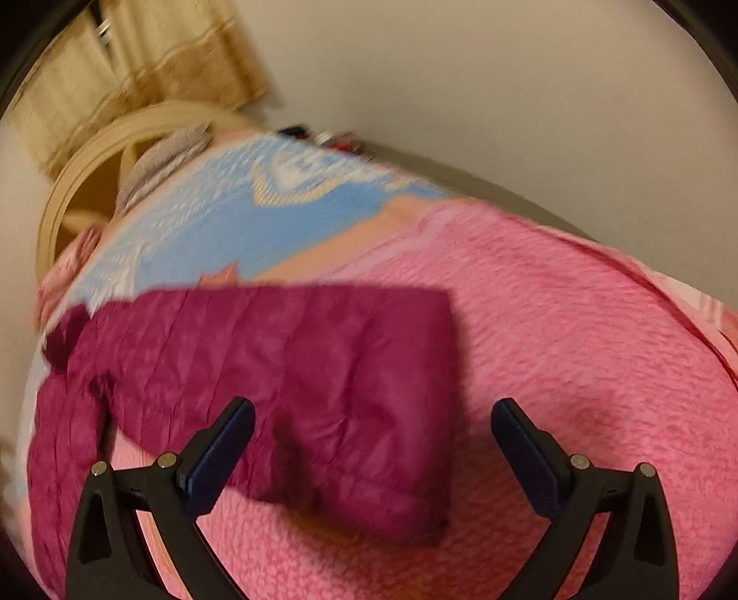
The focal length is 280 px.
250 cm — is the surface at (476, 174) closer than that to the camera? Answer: Yes
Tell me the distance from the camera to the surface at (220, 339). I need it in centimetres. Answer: Around 18.1 cm
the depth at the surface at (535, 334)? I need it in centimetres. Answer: Around 14.9 cm
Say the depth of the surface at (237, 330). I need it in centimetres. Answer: Around 18.0 cm
